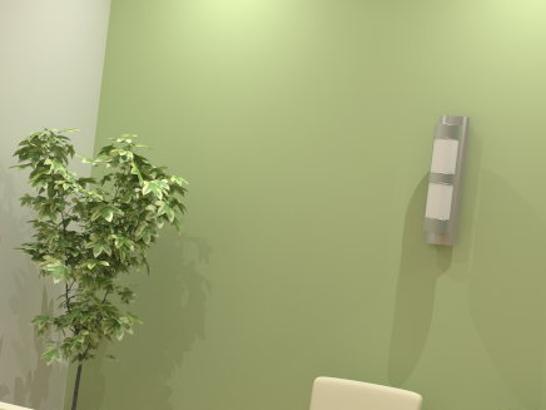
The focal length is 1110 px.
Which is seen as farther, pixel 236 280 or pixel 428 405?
pixel 236 280

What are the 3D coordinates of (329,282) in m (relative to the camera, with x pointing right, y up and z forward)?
(0.27, -0.37, 5.35)

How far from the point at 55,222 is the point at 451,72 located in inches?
75.8

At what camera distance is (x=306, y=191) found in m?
5.43

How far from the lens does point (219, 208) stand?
18.4 feet

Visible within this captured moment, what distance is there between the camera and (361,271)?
5295mm

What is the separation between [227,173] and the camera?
561cm

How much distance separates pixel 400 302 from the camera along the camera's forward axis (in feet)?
17.1

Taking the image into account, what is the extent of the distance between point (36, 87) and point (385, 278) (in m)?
1.93

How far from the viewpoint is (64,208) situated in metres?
5.04

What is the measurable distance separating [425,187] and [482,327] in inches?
26.8

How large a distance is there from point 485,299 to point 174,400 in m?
1.64

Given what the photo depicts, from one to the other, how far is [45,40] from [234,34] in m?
0.95

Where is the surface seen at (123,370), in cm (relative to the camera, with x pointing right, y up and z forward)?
(-78, -87, 577)

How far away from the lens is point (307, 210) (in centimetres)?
542

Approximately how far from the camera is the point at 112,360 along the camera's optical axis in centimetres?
580

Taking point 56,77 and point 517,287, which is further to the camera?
point 56,77

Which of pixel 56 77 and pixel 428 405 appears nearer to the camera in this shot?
pixel 428 405

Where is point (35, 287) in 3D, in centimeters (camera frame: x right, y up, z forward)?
(-121, -42, 557)

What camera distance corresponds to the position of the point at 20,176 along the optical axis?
5365 millimetres

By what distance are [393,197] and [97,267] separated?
55.6 inches
